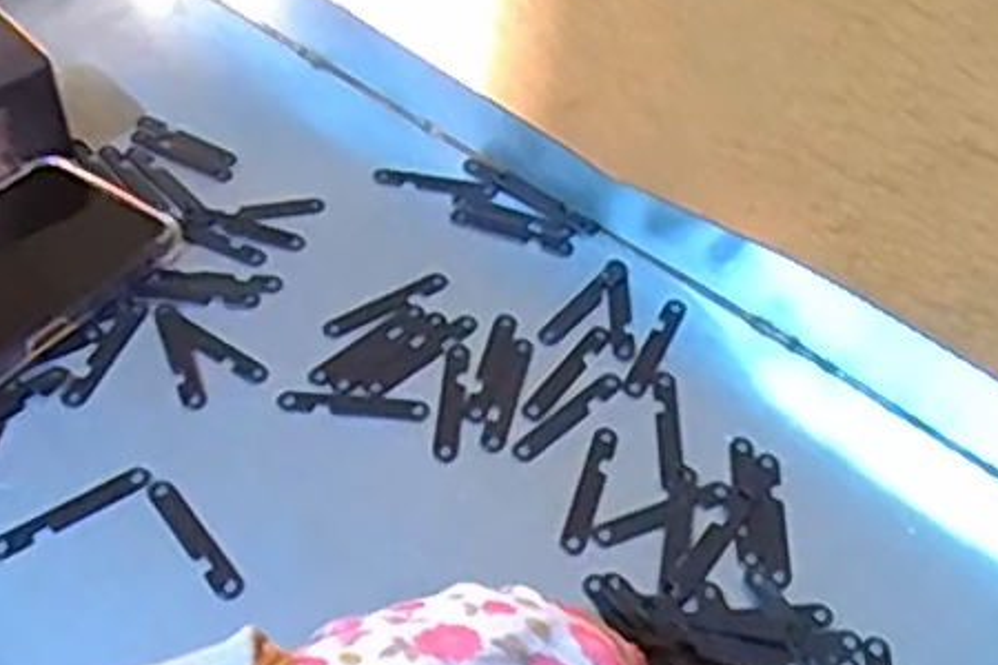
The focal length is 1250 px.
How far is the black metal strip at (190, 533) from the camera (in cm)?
39.8
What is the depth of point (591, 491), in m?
0.419
